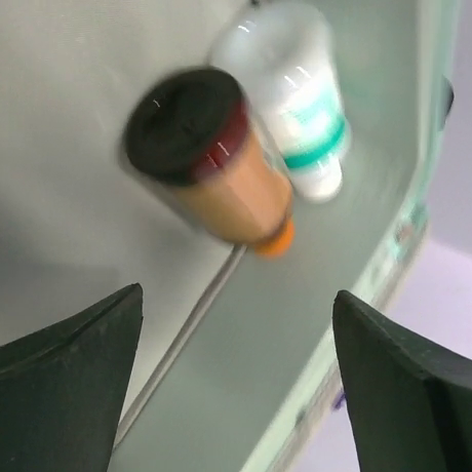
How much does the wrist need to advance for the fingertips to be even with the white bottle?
Roughly 6.7 centimeters.
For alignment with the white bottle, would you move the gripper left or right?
Right.
